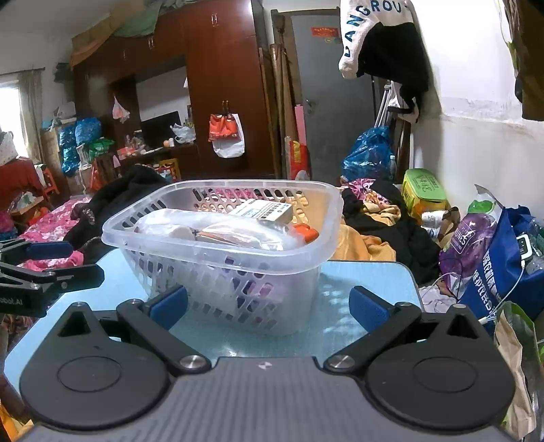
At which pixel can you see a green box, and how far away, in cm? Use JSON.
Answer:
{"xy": [424, 190], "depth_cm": 97.2}

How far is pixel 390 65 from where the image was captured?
0.918 metres

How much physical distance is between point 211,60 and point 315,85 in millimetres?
1076

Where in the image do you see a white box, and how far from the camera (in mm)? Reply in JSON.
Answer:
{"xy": [262, 208], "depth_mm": 338}

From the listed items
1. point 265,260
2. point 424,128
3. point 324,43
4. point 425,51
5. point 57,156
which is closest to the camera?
point 265,260

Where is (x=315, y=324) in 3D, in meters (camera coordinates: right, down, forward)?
(0.055, 0.117, 0.287)

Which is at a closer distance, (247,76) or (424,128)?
(424,128)

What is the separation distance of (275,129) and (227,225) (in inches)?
93.61

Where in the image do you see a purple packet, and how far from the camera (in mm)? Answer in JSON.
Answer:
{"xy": [469, 244], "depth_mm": 611}

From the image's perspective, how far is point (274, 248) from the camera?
237mm

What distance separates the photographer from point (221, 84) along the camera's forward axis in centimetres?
217.7

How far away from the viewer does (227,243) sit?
25.9 cm

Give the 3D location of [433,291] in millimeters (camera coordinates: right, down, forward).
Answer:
(541, 212, 692)

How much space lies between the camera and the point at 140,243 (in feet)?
0.809

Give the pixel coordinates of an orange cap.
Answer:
[306,233]

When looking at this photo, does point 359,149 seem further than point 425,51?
Yes

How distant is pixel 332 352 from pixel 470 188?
35.36 inches

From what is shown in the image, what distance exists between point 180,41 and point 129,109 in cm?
122.4

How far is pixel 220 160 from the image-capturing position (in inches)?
100.02

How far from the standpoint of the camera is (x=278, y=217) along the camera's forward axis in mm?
308

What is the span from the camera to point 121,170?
108.10 inches

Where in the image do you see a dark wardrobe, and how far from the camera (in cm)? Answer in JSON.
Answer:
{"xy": [221, 85], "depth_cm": 218.0}

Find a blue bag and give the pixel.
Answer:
(503,268)
